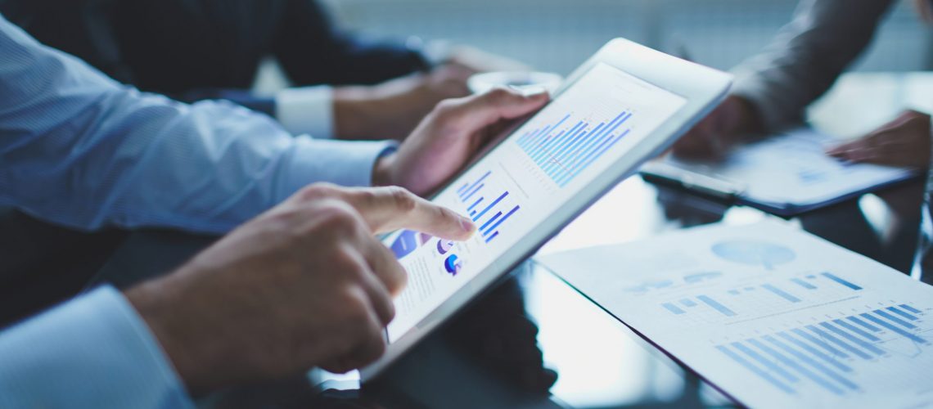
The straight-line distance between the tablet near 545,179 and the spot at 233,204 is 25.0 centimetres.
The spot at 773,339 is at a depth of 33.3 centimetres.
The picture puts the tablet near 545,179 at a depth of 38.1 centimetres.
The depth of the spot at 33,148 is 51.2 centimetres.
